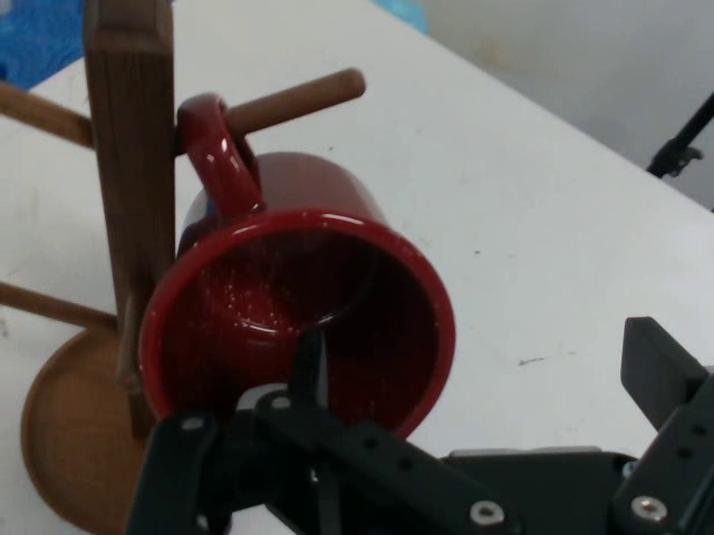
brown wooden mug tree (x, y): (x=128, y=144)
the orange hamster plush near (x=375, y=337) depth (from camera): Orange hamster plush not found.
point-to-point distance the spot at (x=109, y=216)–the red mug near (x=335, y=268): 100 millimeters.
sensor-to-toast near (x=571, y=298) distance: No toast visible.
